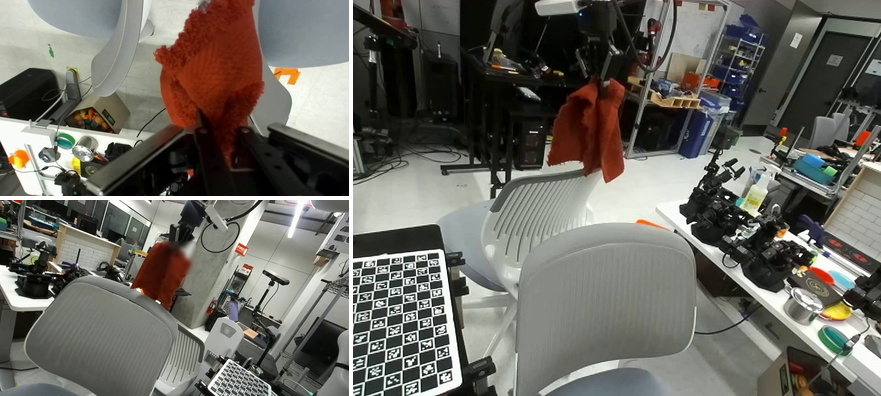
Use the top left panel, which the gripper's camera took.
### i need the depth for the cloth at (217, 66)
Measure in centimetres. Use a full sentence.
From the viewpoint of this photo, the cloth at (217, 66) is 15.3 cm away.

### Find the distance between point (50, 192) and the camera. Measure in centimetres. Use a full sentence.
In this image, the depth of point (50, 192) is roughly 123.2 cm.

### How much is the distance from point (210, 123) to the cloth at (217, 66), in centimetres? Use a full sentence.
Going straight from point (210, 123) to the cloth at (217, 66) covers 4.2 cm.

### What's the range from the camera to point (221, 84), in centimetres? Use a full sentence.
In camera coordinates, point (221, 84) has a depth of 15.5 cm.

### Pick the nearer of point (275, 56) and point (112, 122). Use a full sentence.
For point (275, 56) versus point (112, 122), closer to the camera is point (275, 56).

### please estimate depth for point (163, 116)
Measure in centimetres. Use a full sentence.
Relative to the camera, point (163, 116) sits at a depth of 163.2 cm.

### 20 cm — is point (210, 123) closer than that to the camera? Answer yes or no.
yes

